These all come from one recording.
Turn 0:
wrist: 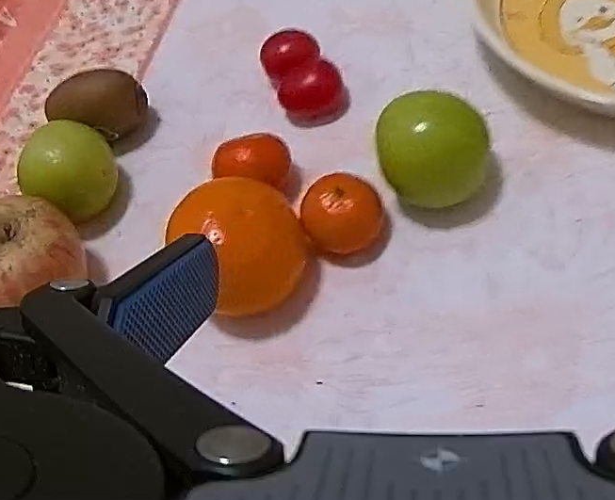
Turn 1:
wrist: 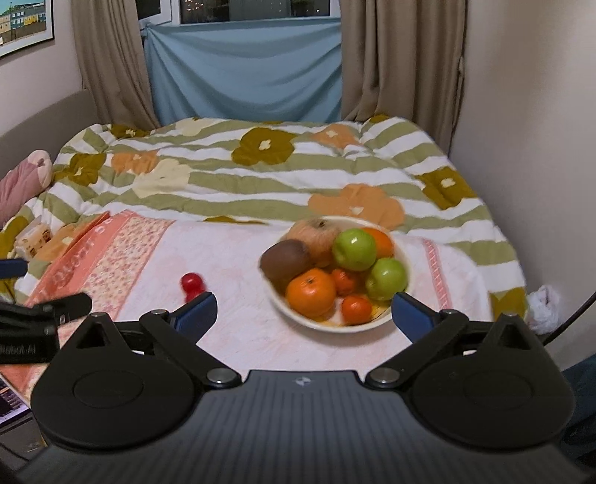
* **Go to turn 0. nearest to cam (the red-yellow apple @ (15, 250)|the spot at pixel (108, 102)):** The red-yellow apple @ (15, 250)
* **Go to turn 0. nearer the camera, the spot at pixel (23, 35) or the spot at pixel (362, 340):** The spot at pixel (362, 340)
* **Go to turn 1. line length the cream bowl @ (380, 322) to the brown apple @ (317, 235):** 13.2 cm
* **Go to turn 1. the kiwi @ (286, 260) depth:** 31.4 cm
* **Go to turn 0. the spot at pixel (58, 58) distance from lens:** 46.3 cm
